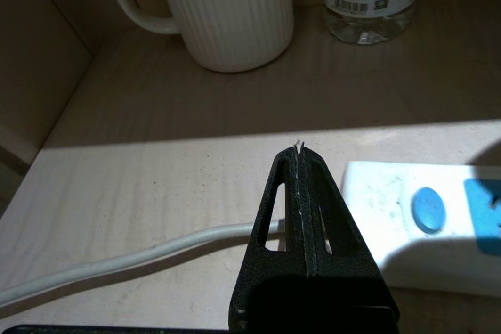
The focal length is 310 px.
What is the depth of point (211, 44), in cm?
22.5
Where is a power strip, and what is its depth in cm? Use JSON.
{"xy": [459, 230], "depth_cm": 12.6}
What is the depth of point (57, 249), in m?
0.177
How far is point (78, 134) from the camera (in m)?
0.230
